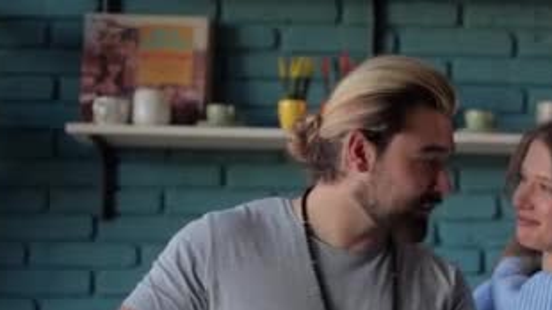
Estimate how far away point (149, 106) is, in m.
3.369
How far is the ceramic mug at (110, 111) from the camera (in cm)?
335.9
